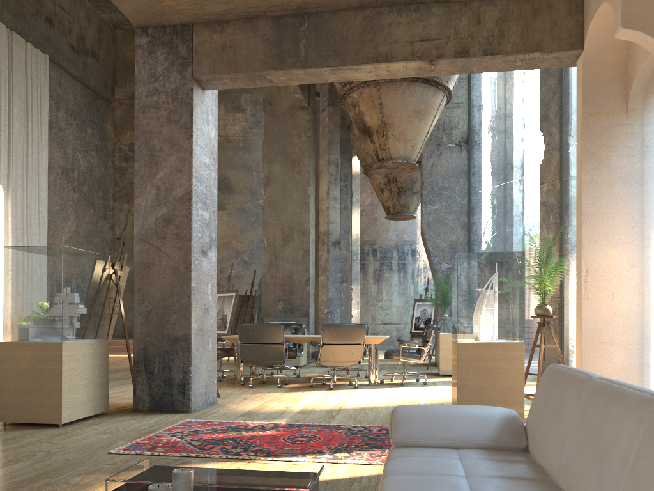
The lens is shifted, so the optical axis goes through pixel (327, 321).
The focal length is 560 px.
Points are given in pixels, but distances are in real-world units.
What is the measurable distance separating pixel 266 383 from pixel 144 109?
13.5ft

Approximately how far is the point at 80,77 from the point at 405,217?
12.0m

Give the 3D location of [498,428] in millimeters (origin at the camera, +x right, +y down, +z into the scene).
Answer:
(718, 446, 2351)

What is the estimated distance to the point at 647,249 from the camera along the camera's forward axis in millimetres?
25587

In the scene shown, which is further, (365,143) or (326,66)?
(365,143)

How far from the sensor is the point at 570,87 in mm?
20530

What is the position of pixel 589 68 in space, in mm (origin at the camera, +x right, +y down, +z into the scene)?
(2344, -2263, 5019)

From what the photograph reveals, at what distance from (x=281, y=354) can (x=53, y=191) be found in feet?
41.9

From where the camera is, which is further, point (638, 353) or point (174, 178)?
point (174, 178)

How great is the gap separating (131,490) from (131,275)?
1950cm

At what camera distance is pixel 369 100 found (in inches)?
369

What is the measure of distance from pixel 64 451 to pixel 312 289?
9144 millimetres

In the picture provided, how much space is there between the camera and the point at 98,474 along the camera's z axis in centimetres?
329

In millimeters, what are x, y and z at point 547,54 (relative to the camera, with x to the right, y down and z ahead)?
(1980, -2404, 5051)

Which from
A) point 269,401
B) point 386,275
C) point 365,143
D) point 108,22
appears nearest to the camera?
point 269,401

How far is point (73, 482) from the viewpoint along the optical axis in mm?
3127

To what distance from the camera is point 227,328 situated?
10837 millimetres

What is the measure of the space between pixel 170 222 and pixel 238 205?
14.4 meters

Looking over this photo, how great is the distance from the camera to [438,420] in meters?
2.42

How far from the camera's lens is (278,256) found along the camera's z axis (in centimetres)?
1254

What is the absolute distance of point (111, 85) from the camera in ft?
66.1

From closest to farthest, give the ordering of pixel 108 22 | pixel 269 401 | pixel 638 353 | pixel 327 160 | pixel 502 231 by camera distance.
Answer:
pixel 638 353 → pixel 269 401 → pixel 327 160 → pixel 108 22 → pixel 502 231
